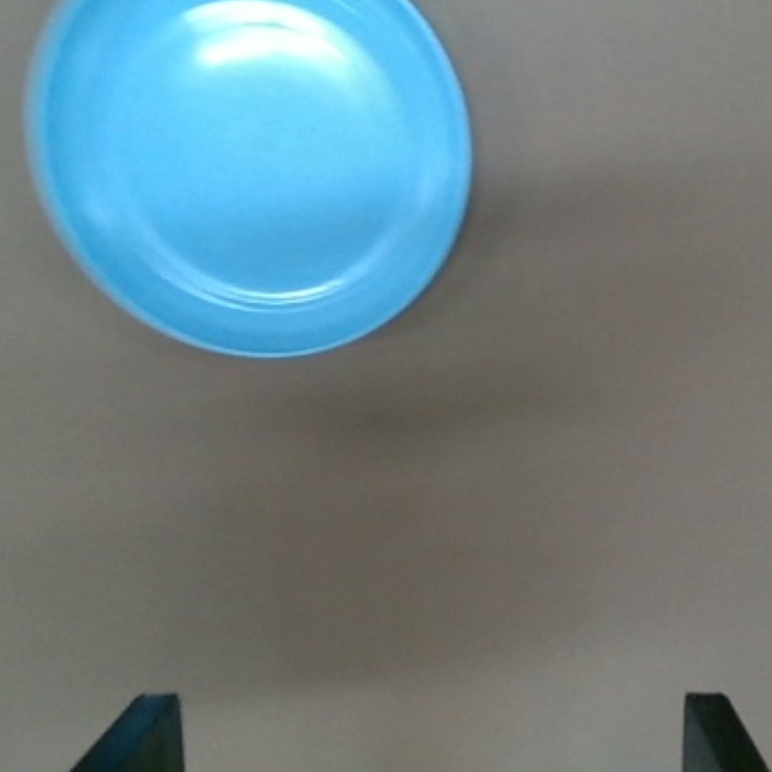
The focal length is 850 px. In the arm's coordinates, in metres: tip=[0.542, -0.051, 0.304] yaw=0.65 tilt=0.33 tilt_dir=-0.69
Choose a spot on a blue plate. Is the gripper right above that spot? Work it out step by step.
Blue plate: pixel (246, 117)
Going straight down, the gripper lands at: (421, 294)
Error right in the picture: about -0.079 m
Error up in the picture: about 0.085 m
Picture right, in the arm's axes = (cos(yaw), sin(yaw)) = (cos(0.65), sin(0.65)) = (0.796, 0.605)
Picture up, in the arm's axes = (-sin(yaw), cos(yaw)) = (-0.605, 0.796)
Move = error right * picture right + error up * picture up = -0.079 * (0.796, 0.605) + 0.085 * (-0.605, 0.796) = (-0.114, 0.020) m
Target = tip + move = (0.542, -0.051) + (-0.114, 0.020) = (0.428, -0.031) m
Distance to move = sqrt((-0.114)^2 + 0.020^2) = 0.116 m
Lined up (within 0.02 m)? 0.116 >= 0.02, so no
